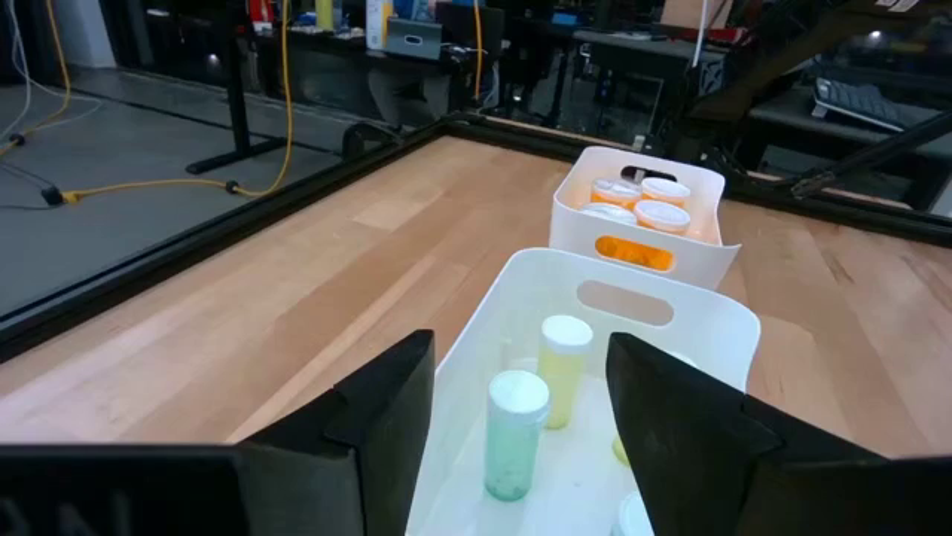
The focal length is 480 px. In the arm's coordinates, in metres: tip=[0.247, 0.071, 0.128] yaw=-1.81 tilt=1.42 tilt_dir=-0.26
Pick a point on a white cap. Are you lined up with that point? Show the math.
White cap: pixel (567, 332)
Where the gripper would land if lowered straight down: below the picture
Error right in the picture: about 0.045 m
Error up in the picture: about 0.120 m
Picture right, in the arm's axes = (cos(yaw), sin(yaw)) = (cos(-1.81), sin(-1.81)) = (-0.237, -0.972)
Picture up, in the arm's axes = (-sin(yaw), cos(yaw)) = (0.972, -0.237)
Move = error right * picture right + error up * picture up = 0.045 * (-0.237, -0.972) + 0.120 * (0.972, -0.237) = (0.106, -0.072) m
Target = tip + move = (0.247, 0.071) + (0.106, -0.072) = (0.353, -0.001) m
Length of the move = sqrt(0.106^2 + (-0.072)^2) = 0.128 m
Lined up (within 0.02 m)? 0.128 >= 0.02, so no
